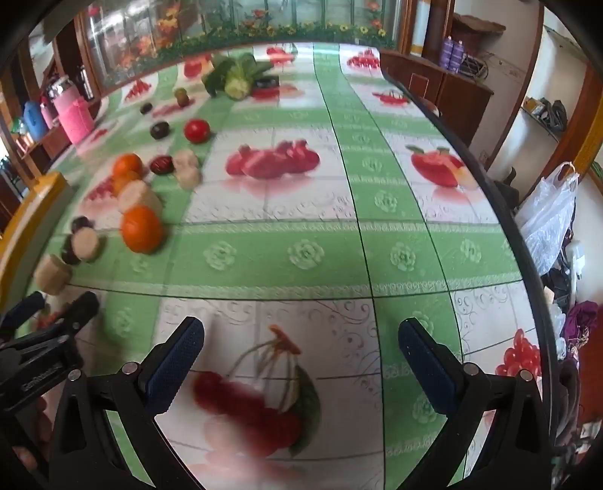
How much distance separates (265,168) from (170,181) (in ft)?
0.313

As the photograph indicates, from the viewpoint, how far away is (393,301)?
131 millimetres

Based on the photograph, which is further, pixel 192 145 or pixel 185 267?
pixel 192 145

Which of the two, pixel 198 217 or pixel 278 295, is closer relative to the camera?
pixel 278 295

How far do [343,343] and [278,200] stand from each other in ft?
0.373

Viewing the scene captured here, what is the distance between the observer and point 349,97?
29.9 cm

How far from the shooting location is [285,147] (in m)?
0.215

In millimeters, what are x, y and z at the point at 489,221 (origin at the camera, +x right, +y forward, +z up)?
(183, 167, 29)

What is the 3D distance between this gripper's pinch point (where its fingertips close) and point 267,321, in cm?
2.0

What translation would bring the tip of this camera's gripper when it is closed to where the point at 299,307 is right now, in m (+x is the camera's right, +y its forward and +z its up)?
(-0.001, 0.001, 0.005)

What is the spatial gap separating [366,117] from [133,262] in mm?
306

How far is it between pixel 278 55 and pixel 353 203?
1.490 ft

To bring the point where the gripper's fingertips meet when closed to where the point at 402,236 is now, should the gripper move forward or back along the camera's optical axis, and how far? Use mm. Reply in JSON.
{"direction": "forward", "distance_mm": 28}

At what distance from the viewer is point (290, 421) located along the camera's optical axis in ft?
0.316

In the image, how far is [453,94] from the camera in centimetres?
84.3

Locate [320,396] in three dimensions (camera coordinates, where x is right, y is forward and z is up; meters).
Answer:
(0.011, 0.103, -0.075)

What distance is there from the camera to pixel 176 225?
6.48 inches

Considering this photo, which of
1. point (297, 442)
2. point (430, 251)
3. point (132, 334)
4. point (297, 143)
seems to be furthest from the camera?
point (297, 143)

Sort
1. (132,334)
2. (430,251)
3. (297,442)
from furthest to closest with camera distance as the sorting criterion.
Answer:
1. (430,251)
2. (132,334)
3. (297,442)

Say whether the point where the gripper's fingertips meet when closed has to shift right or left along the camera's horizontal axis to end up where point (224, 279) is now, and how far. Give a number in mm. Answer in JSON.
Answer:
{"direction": "left", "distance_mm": 48}

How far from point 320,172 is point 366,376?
16.2 cm

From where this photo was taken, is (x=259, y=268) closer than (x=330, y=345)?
No

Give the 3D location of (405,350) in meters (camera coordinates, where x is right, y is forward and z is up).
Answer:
(0.051, 0.097, -0.048)

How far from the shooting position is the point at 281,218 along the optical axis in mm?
166

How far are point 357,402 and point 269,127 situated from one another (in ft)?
0.886

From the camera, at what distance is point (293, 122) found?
9.66 inches

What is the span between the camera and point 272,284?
0.454 ft
